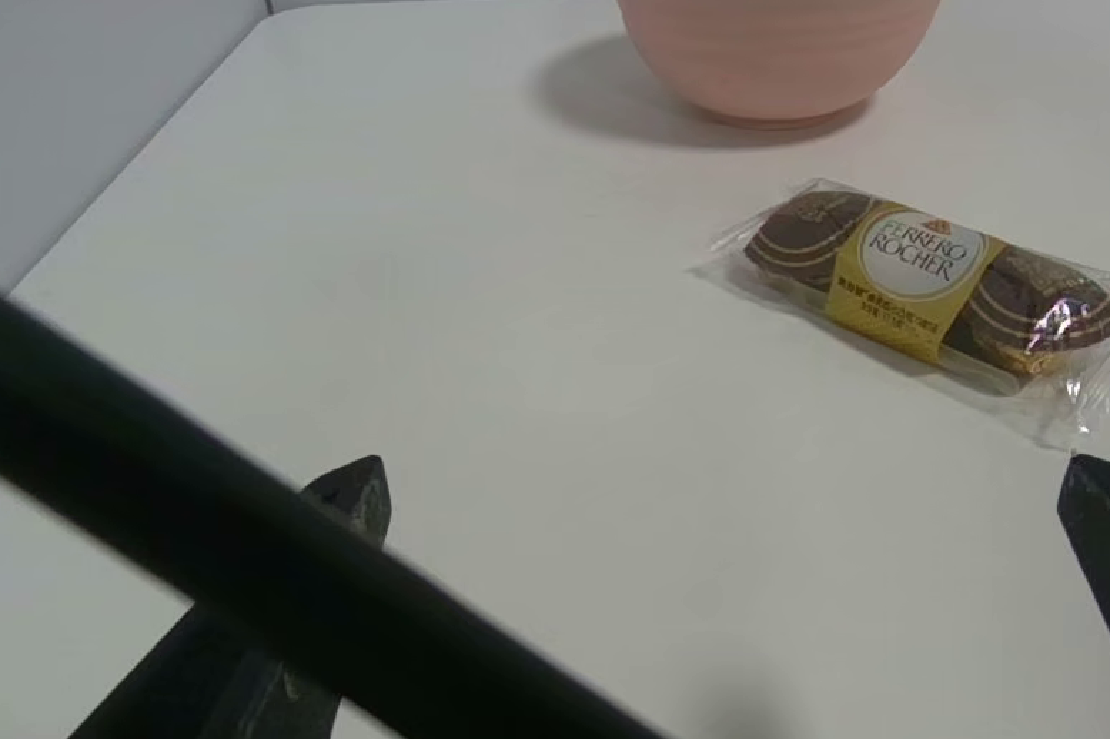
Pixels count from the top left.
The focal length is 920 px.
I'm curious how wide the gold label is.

about 1.6 in

